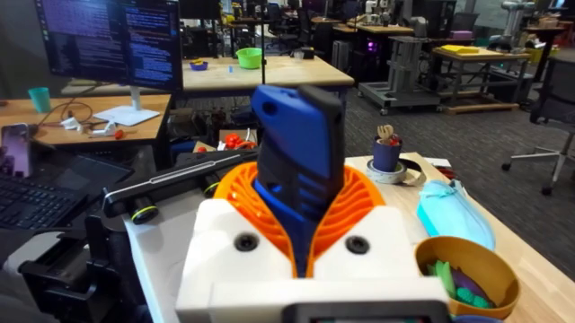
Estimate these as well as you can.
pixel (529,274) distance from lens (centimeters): 60
